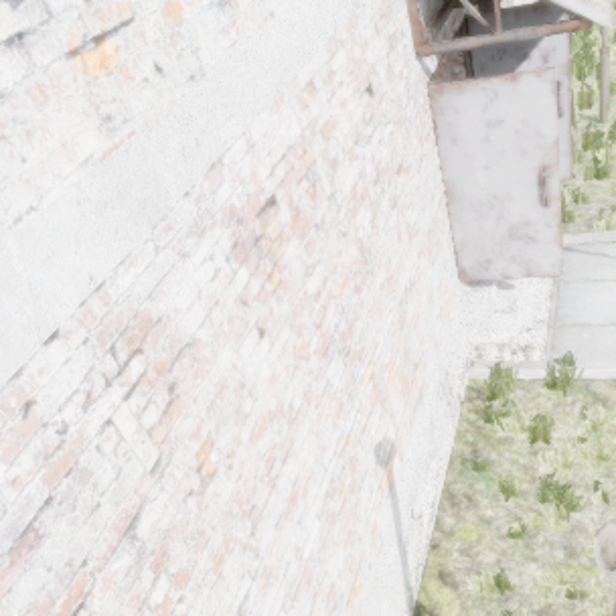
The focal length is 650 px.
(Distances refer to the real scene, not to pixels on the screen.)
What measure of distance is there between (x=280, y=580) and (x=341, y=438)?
3.64 feet

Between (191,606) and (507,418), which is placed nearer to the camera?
(191,606)

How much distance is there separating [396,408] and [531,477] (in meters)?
2.15

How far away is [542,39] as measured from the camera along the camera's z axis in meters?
8.04

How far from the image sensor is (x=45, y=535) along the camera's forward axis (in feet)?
6.83

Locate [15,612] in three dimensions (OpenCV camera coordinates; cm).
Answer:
(-88, 93, 195)

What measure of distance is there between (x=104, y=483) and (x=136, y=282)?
29.7 inches

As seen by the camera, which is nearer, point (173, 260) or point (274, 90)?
point (173, 260)

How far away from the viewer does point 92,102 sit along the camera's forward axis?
2467 mm

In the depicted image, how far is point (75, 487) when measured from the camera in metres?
2.21

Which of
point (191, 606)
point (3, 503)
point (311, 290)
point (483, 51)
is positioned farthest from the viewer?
point (483, 51)

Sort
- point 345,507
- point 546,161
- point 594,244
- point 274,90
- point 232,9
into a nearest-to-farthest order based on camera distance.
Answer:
point 232,9 → point 274,90 → point 345,507 → point 546,161 → point 594,244

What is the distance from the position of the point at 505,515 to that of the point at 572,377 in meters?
1.99

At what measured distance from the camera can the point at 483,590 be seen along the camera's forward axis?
5.49 meters

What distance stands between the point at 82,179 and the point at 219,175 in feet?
2.82

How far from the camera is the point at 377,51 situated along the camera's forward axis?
5220 millimetres

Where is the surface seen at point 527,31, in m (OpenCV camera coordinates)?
(1.88, -2.27, 5.71)

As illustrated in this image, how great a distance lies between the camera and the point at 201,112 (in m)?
3.06

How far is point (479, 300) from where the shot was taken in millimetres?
7693

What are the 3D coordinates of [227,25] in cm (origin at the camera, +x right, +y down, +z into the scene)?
(-34, -125, 330)

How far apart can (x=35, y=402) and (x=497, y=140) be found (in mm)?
5529

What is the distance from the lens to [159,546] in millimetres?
2546

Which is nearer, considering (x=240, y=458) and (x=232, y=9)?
(x=240, y=458)
